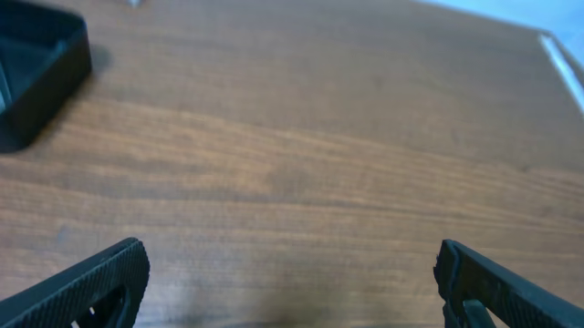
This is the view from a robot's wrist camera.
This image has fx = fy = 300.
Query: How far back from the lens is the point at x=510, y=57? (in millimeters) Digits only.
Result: 490
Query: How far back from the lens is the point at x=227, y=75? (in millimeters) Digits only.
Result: 315
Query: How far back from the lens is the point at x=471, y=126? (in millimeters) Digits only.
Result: 356
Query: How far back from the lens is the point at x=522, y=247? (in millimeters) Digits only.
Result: 267
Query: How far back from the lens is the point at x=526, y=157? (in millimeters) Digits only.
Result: 345
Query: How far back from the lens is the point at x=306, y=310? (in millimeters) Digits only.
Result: 198
